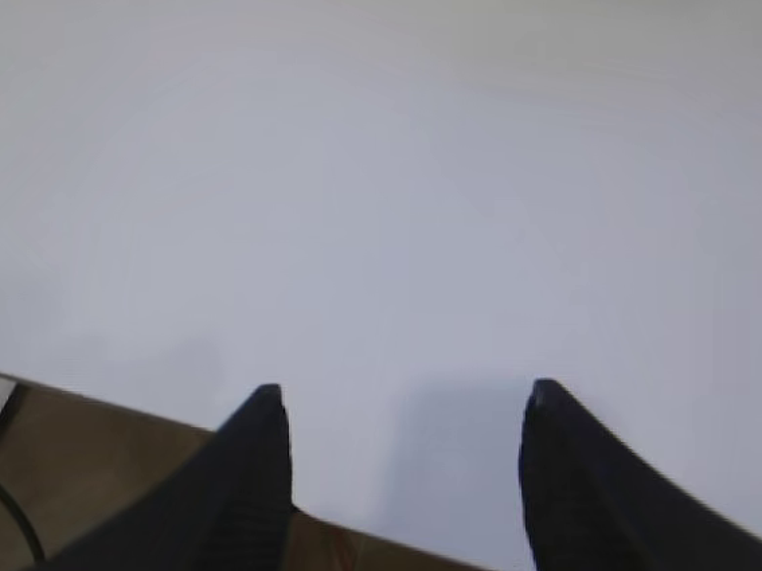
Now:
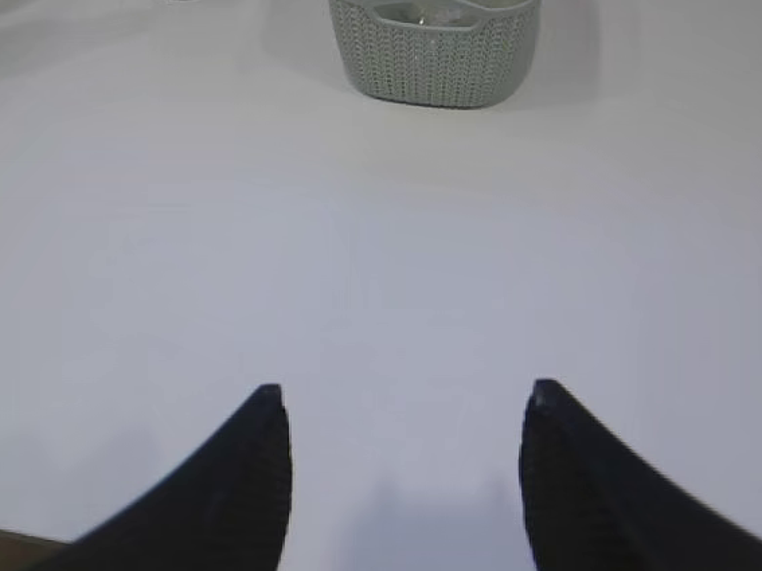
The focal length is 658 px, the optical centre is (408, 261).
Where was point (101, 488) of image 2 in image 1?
[183, 365]
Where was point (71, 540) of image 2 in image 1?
[157, 412]
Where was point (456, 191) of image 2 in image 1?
[548, 82]
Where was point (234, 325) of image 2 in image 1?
[310, 216]
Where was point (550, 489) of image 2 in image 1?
on the gripper
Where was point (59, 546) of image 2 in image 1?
[145, 416]
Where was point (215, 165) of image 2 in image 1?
[293, 44]
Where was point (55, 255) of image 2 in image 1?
[135, 134]
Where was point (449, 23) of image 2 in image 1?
out of view
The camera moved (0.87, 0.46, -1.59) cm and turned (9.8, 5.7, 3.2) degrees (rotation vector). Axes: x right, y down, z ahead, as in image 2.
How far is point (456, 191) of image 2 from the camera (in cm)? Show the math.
In image 1: (548, 82)
Lens distortion: small
Without the rotation = (548, 82) rotated by (-9.8, -5.7, -3.2) degrees = (471, 195)
Disparity in x = 471 − 456 = 15 px
Pixels from centre = 471 − 408 = 63 px
Depth = (focal length × move right − pixels from centre × move ahead) ÷ disparity = (658 × 0.87 − 63 × (-1.59)) ÷ 15 = (572.46 − (-100.17)) ÷ 15 = 672.63 ÷ 15 = 44.8 cm
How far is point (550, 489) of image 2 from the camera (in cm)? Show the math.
In image 1: it moves with the camera, so can't triangulate
Depth ≈ 10.0 cm
